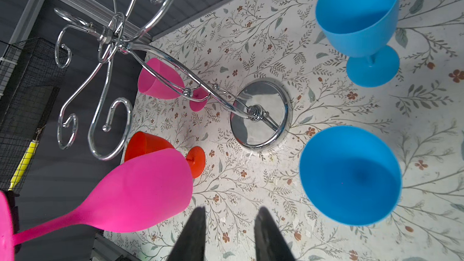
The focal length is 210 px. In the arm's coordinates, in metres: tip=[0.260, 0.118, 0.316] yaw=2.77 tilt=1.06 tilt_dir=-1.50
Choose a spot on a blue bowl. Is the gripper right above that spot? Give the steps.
Blue bowl: at (354, 154)
Where the gripper would land: (319, 211)
Error right in the picture ≈ 0.032 m
Error up in the picture ≈ 0.058 m
Picture right, in the arm's axes = (cos(yaw), sin(yaw)) = (cos(2.77), sin(2.77)) = (-0.932, 0.363)
Picture up, in the arm's axes = (-sin(yaw), cos(yaw)) = (-0.363, -0.932)
Move = error right * picture right + error up * picture up = 0.032 * (-0.932, 0.363) + 0.058 * (-0.363, -0.932) = (-0.051, -0.042) m
New position = tip + move = (0.260, 0.118) + (-0.051, -0.042) = (0.209, 0.076) m
Length of the move = sqrt((-0.051)^2 + (-0.042)^2) = 0.066 m
Lined up (within 0.02 m)? 0.066 >= 0.02, so no
